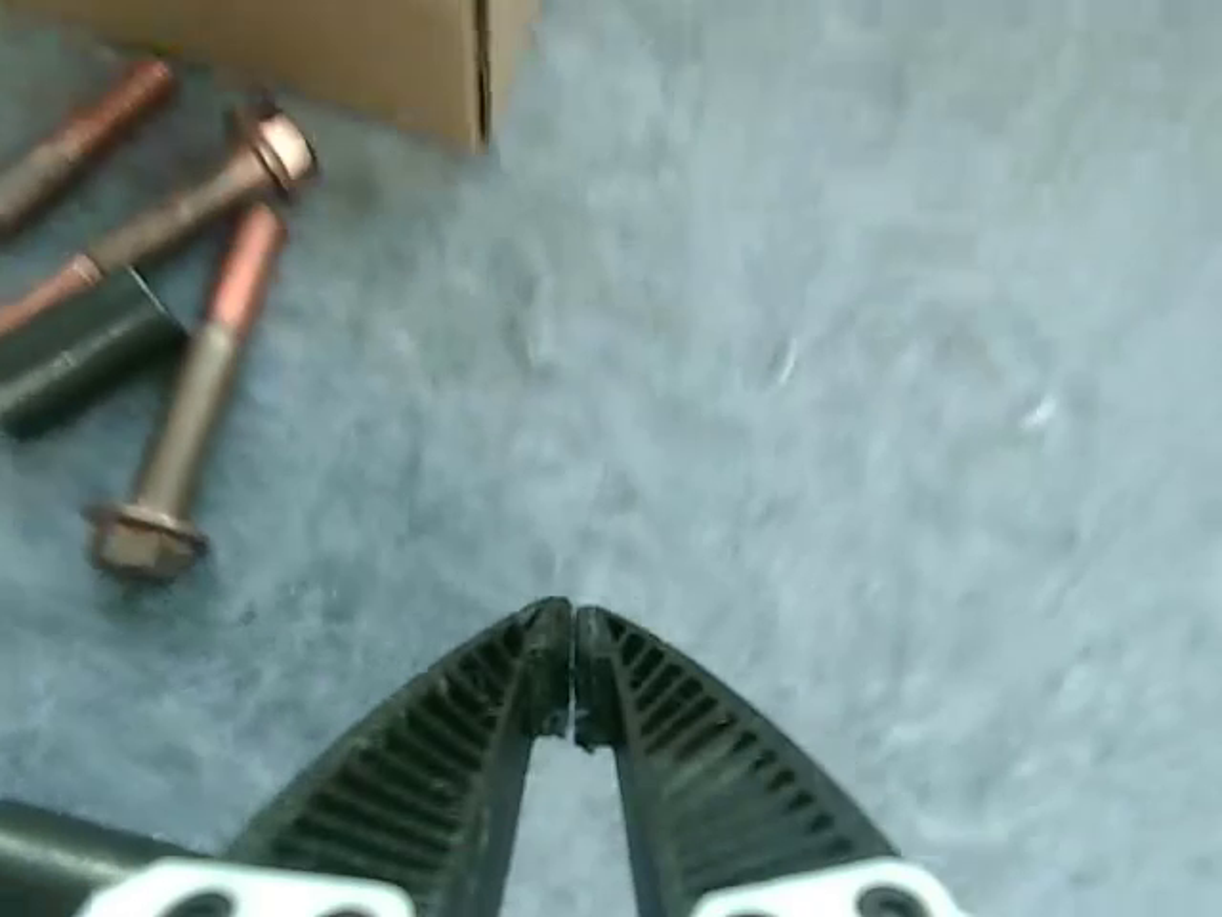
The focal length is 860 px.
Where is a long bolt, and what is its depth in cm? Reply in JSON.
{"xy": [96, 128], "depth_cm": 17.1}
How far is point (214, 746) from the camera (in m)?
0.153
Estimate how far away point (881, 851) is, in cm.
8.1
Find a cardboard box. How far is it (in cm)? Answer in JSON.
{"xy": [422, 65], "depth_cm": 16.3}
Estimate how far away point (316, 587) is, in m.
0.162
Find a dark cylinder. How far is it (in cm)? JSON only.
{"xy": [65, 358], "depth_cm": 15.2}
